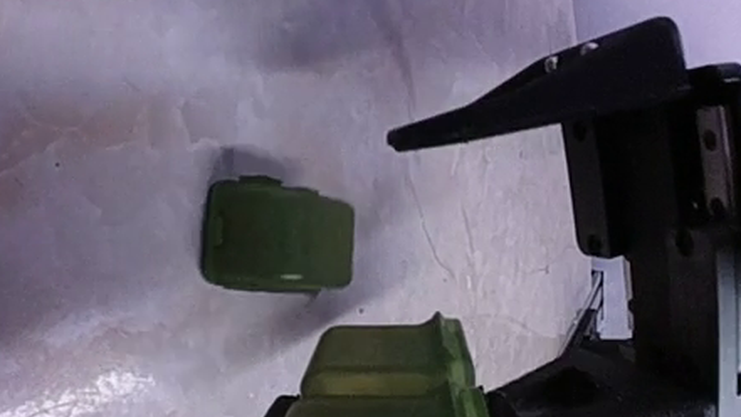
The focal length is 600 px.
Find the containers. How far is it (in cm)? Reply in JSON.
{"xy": [382, 411], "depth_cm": 7.2}
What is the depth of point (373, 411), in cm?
7.2
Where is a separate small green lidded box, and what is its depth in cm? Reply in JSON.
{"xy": [278, 236], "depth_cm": 15.3}
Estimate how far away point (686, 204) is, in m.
0.156
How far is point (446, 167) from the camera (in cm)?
29.6
